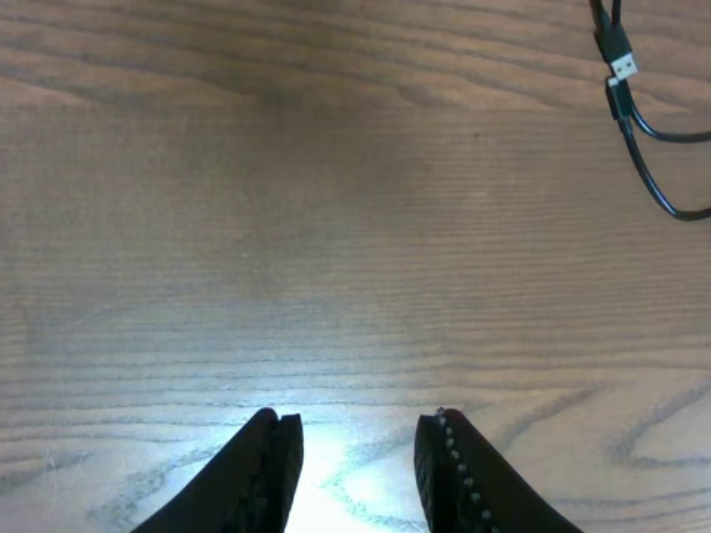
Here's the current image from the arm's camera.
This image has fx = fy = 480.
depth reading for the spot at pixel [344, 393] (centimeters) = 27.5
depth reading for the spot at pixel [254, 447] (centimeters) = 7.5
depth reading for the spot at pixel [622, 397] (centimeters) = 31.2
